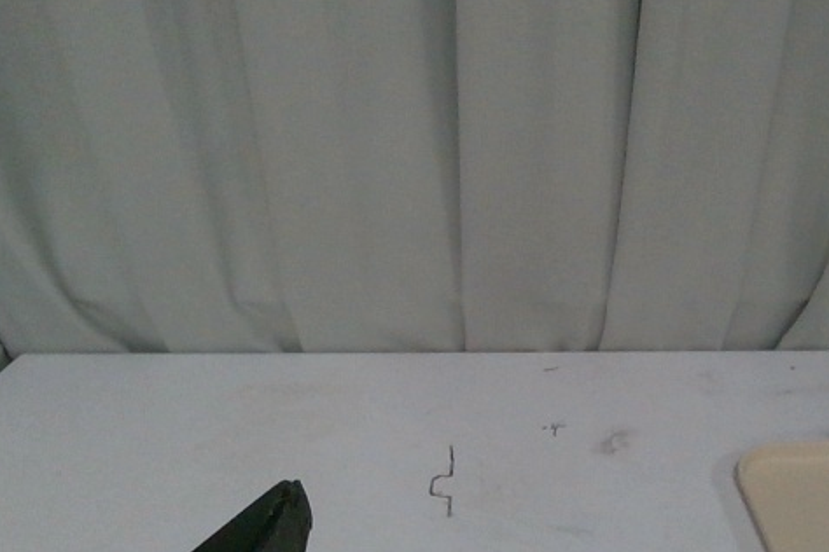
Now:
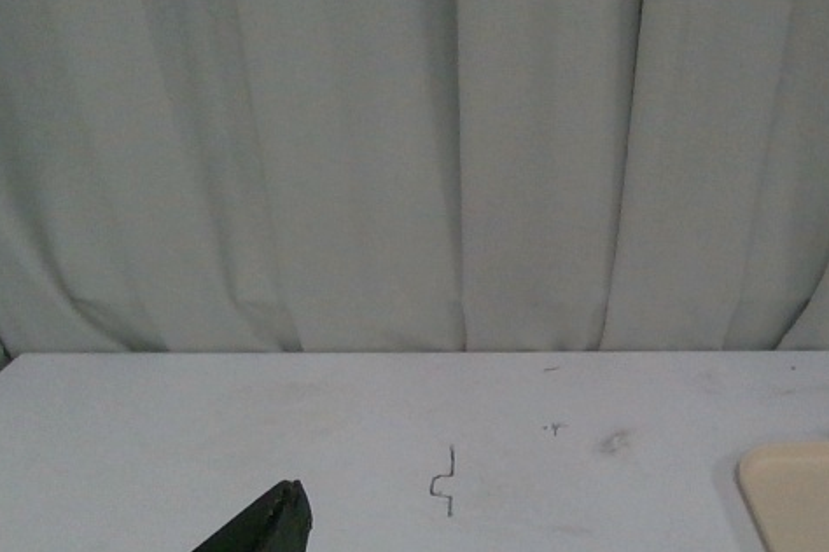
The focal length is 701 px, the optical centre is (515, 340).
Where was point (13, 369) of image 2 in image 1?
[12, 370]
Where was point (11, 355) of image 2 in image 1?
[11, 356]
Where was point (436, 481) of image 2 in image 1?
[435, 481]
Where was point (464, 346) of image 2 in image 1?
[464, 346]
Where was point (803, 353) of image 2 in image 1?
[803, 353]
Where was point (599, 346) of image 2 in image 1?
[598, 346]
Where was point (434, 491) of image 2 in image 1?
[434, 491]
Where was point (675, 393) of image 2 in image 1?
[675, 393]
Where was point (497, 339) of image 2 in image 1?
[497, 339]
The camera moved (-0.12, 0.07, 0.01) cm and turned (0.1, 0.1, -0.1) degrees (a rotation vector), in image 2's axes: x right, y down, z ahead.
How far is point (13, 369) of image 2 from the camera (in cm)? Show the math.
Match in image 1: (12, 370)
Lens distortion: small
Corrected for the turn = (12, 370) rotated by (-0.1, -0.1, 0.1) degrees = (10, 370)
Parallax in x = 10 - 13 = -3 px, too small to triangulate
Depth by eye ~ 60.0 cm
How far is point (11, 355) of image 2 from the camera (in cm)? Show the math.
Match in image 1: (11, 356)
Lens distortion: small
Corrected for the turn = (11, 356) rotated by (-0.1, -0.1, 0.1) degrees = (9, 356)
Parallax in x = 9 - 11 = -2 px, too small to triangulate
Depth by eye ~ 61.6 cm
